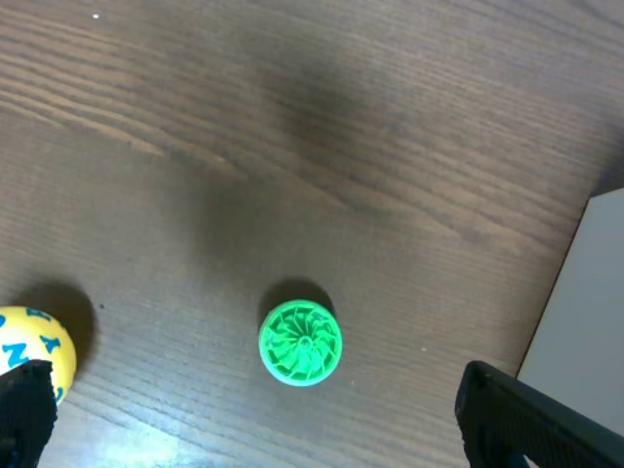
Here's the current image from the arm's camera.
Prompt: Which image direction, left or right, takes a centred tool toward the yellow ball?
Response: Left.

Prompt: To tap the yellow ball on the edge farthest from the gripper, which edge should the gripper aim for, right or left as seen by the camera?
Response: Left.

